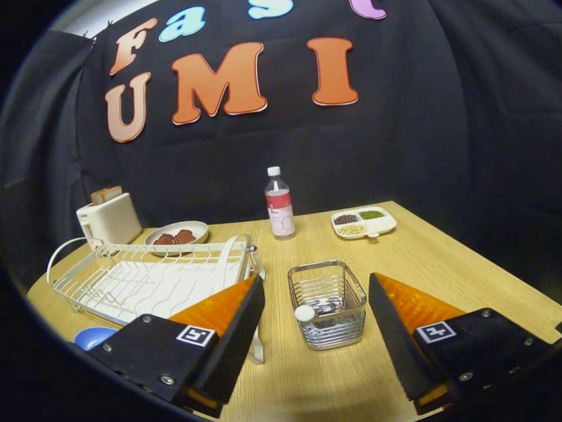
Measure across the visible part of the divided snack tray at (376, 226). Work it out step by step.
Physical span: about 15.4 cm
Edges: (332, 224), (394, 220)
Apparent span = sqrt((394 - 332)^2 + (224 - 220)^2) = 62 px
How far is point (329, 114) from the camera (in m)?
0.697
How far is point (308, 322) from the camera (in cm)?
18.6
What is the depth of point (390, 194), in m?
0.767
